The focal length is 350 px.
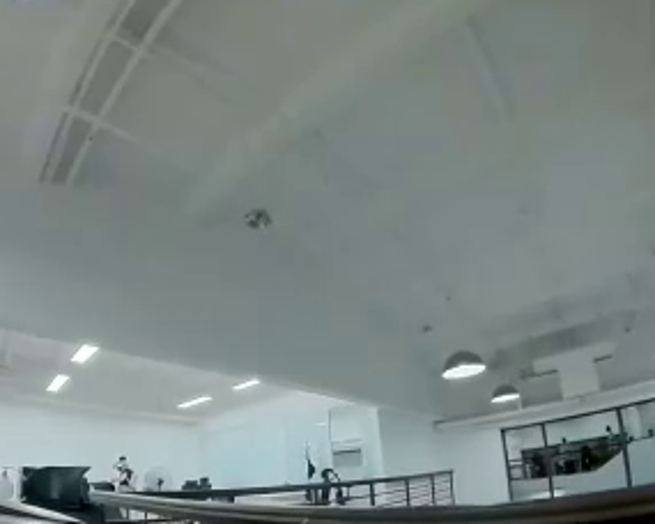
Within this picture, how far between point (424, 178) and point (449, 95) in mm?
756

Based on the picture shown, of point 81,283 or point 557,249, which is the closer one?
point 81,283

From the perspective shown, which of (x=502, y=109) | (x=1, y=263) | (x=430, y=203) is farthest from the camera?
(x=430, y=203)

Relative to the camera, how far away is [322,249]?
3.656m

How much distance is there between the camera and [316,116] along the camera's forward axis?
2599mm

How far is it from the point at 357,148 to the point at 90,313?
239.7 cm

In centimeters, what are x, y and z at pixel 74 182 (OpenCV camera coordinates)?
(-189.3, -73.9, 234.5)

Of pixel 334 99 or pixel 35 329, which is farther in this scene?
pixel 334 99

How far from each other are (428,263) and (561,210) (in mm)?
1513

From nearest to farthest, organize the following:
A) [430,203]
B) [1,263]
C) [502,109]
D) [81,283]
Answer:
1. [1,263]
2. [81,283]
3. [502,109]
4. [430,203]

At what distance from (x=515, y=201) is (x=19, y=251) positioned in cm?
422.3

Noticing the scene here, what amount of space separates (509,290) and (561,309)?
1214 millimetres

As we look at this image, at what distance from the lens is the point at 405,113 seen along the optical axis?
2717mm

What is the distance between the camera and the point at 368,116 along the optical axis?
2.700 metres

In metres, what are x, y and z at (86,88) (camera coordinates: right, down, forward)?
(-1.336, -1.131, 1.780)

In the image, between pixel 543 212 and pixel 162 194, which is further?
pixel 543 212

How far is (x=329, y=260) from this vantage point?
12.521 feet

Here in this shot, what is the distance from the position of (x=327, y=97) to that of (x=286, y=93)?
0.930 ft

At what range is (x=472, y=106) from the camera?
2.706 m

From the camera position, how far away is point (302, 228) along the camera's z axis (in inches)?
134.19

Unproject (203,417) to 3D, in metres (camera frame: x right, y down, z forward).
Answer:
(-2.375, 2.936, 5.916)

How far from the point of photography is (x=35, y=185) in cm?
209.8

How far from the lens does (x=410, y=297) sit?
14.655ft
